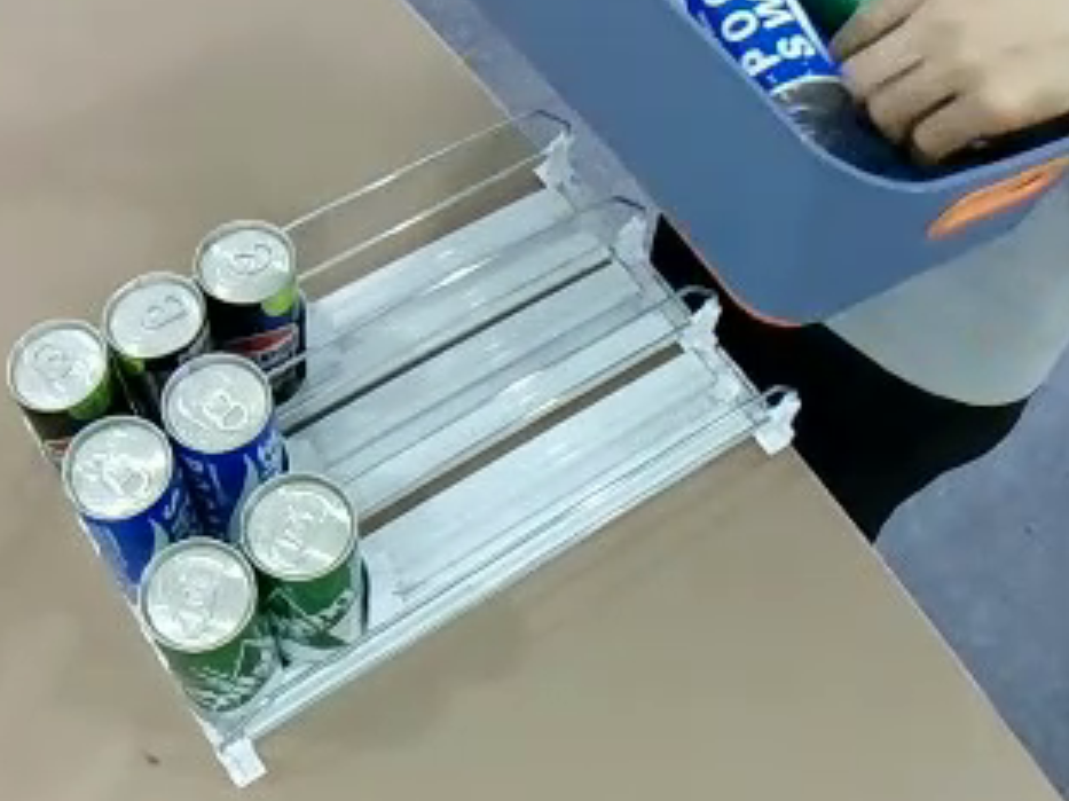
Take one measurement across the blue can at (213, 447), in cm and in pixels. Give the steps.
Actual span ≈ 4.5 cm
Edges: (180, 460), (273, 426)
Apparent span = sqrt((273 - 180)^2 + (460 - 426)^2) = 99 px
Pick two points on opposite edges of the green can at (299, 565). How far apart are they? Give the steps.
Actual span ≈ 4.5 cm
Edges: (261, 579), (359, 545)
Apparent span = sqrt((359 - 261)^2 + (579 - 545)^2) = 104 px
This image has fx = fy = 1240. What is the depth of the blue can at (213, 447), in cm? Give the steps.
Depth = focal length * actual span / apparent span = 1240 * 4.5 / 99 = 56.4 cm
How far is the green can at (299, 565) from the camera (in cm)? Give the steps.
Depth = focal length * actual span / apparent span = 1240 * 4.5 / 104 = 53.7 cm
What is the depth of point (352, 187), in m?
0.771
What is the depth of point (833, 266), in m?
0.473
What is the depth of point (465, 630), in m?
0.671
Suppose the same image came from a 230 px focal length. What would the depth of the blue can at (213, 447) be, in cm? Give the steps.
Depth = focal length * actual span / apparent span = 230 * 4.5 / 99 = 10.5 cm
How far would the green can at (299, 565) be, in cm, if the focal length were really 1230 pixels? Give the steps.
Depth = focal length * actual span / apparent span = 1230 * 4.5 / 104 = 53.2 cm
